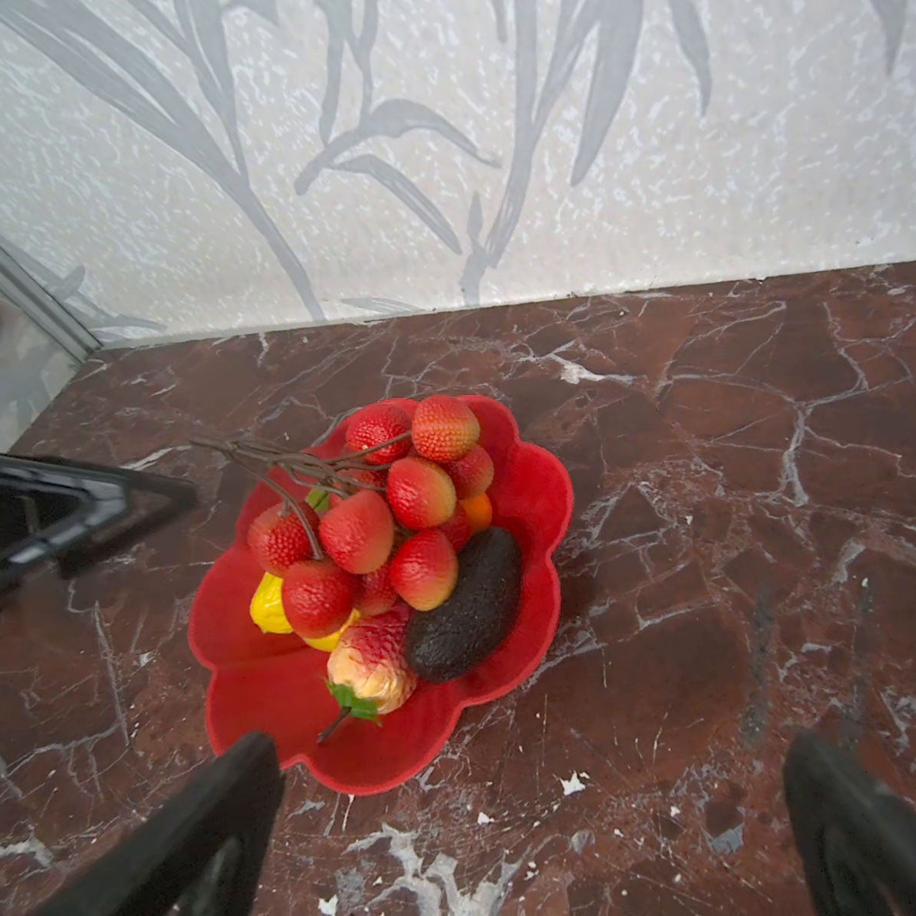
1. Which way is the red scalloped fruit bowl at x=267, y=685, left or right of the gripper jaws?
My answer: left.
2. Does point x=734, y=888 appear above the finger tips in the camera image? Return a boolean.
False.
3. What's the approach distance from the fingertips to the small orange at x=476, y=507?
9.1 in.
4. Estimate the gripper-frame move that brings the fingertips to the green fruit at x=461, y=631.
Measured from the fingertips in the gripper frame, the green fruit at x=461, y=631 lies 1.3 in left, 4.7 in down and 6.1 in forward.
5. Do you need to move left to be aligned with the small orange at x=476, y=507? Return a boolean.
True
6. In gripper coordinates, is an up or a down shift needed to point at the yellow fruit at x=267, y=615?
To aim directly at the yellow fruit at x=267, y=615, the end effector must shift, in its own frame, down.
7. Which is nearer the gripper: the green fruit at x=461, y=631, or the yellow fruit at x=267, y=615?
I'd say the green fruit.
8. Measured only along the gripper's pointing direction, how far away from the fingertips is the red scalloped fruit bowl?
Roughly 6.5 in.
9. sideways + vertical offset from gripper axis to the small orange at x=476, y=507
Aligning the claw with the small orange at x=476, y=507 in the gripper frame takes 1.2 in left and 3.6 in down.
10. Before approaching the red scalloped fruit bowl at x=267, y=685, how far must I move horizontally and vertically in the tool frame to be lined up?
The gripper should go 6.1 in left and 6.7 in down.
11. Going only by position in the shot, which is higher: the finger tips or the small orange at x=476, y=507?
The small orange at x=476, y=507 is higher in the shot.
